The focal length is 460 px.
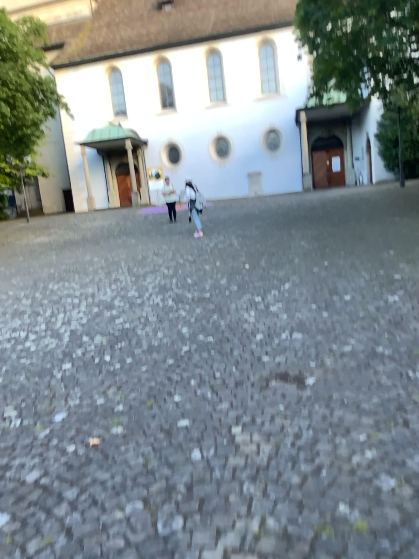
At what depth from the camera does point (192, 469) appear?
238 centimetres

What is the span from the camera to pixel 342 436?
2545mm

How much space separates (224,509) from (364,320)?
9.61 feet

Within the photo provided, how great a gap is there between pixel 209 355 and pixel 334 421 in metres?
1.59

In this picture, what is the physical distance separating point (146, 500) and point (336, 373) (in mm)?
1825

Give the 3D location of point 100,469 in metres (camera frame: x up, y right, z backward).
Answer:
(-1.05, -0.58, -2.46)

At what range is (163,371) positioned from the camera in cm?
390

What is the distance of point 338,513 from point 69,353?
11.1 ft

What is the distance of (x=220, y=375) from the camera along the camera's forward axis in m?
3.66

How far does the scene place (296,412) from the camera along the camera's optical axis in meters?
2.90

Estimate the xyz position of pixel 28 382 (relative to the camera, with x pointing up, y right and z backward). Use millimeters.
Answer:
(-956, -1584, -4051)

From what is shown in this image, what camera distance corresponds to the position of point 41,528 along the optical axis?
204 cm

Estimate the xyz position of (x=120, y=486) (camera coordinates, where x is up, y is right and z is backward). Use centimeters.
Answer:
(-106, -44, -229)

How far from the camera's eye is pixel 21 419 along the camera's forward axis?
129 inches

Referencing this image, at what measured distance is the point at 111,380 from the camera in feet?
12.6

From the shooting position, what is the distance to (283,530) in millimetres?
1854
